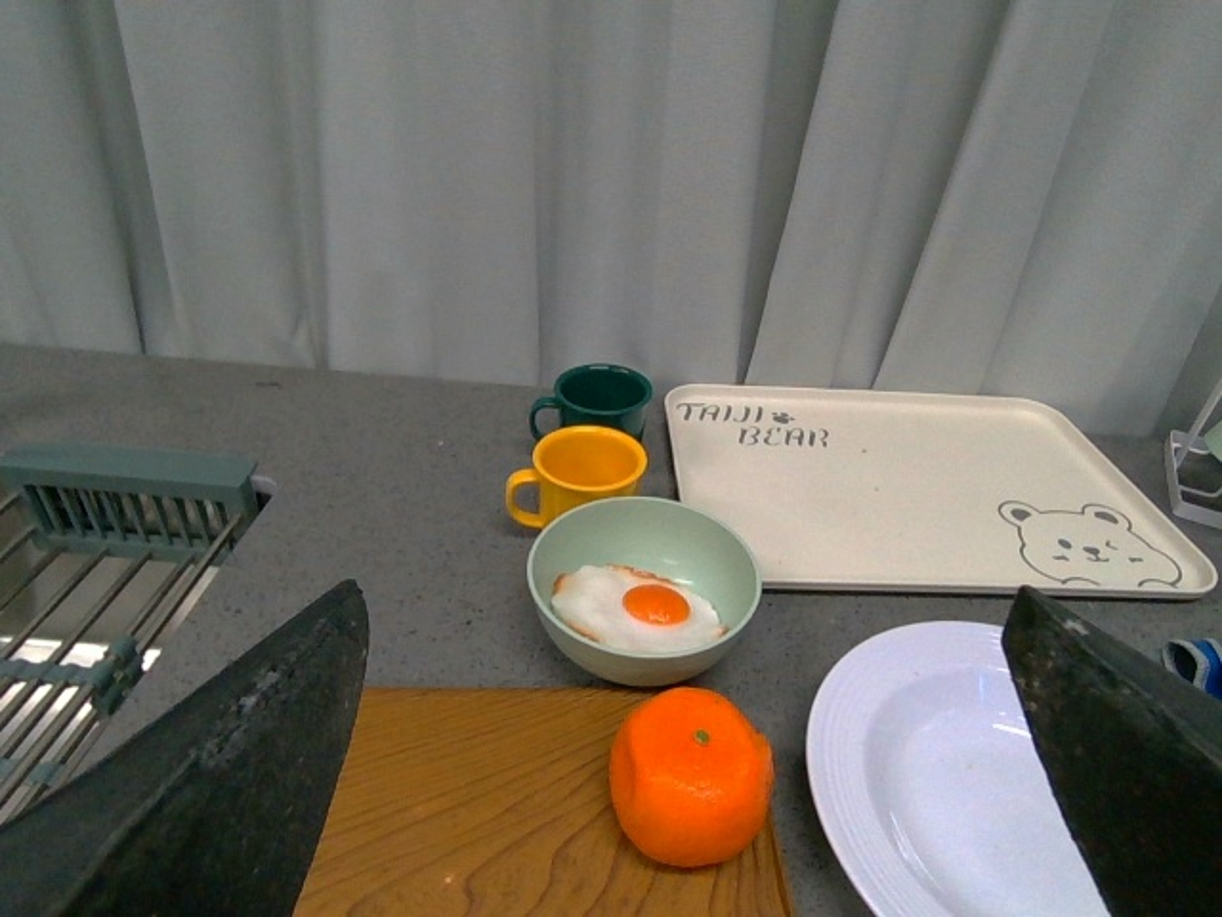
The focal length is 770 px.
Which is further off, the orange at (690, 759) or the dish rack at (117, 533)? The dish rack.
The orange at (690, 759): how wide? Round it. 7 centimetres.
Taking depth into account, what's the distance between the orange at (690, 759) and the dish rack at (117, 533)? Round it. 53 centimetres.
